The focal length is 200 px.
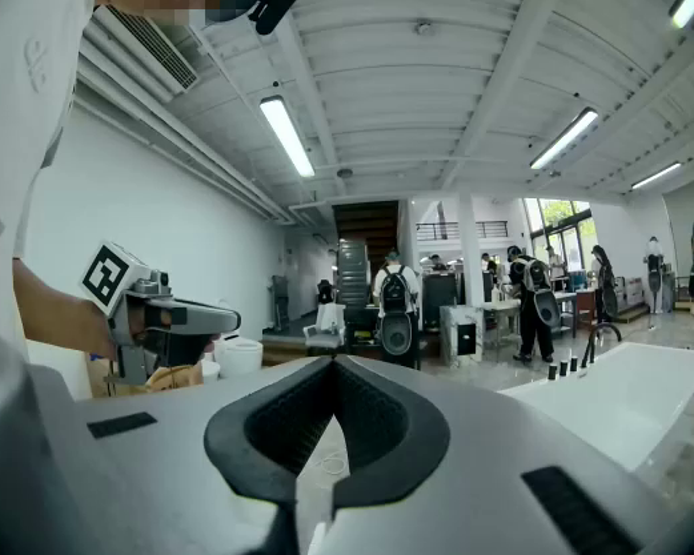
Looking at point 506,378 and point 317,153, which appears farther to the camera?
point 317,153

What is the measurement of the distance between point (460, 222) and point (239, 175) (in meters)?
3.432

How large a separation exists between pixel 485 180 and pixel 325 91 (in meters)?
3.103

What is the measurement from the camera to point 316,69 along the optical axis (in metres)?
1.165

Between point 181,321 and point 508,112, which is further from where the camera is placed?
point 508,112

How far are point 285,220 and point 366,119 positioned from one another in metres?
2.669

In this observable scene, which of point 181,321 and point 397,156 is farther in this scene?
point 397,156

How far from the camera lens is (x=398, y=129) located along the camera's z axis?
195.3cm

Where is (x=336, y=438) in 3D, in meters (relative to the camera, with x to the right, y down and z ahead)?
(-0.071, 1.238, 1.353)

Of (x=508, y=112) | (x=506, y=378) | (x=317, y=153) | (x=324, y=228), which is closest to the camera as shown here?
(x=508, y=112)

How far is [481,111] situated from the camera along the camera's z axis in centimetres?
142.7

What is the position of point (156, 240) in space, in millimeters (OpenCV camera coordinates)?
(-1883, -320, 1512)

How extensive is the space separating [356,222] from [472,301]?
2.606 meters

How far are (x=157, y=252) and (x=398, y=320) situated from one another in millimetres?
2618

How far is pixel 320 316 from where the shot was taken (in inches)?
124.80

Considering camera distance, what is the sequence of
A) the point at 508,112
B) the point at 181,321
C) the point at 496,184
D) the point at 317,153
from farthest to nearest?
the point at 496,184, the point at 317,153, the point at 508,112, the point at 181,321

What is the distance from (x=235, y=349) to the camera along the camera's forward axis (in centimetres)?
220.1

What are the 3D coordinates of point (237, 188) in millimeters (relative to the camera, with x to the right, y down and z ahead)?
(-1493, -1193, 2367)

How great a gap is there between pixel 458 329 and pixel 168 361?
116.52 inches

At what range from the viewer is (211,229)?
2.305 metres

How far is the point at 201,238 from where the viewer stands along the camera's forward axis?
2154 millimetres

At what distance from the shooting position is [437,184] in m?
3.072

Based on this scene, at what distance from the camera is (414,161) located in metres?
2.602
